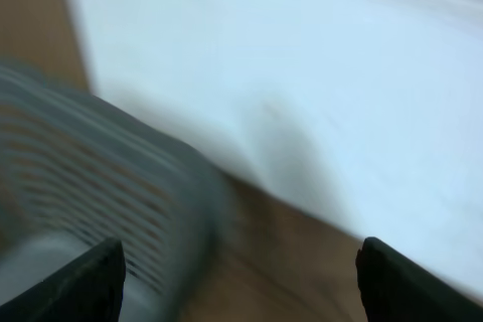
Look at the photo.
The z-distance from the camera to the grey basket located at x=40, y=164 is 33.7 cm.
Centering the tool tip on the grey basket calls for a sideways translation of 20.6 cm to the left.
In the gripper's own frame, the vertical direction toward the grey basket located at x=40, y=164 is down.
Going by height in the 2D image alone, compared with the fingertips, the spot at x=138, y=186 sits higher.
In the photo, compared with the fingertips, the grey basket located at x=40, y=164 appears higher.
